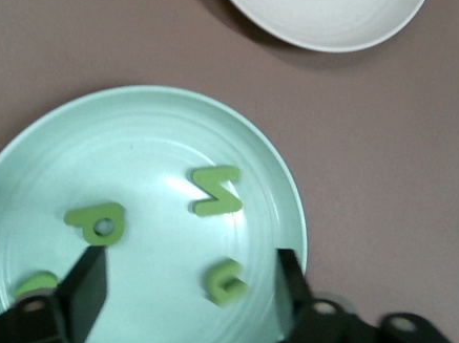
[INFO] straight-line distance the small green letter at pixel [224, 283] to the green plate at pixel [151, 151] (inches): 4
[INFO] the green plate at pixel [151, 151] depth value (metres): 0.25
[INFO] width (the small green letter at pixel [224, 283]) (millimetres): 23
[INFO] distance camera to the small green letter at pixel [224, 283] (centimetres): 26
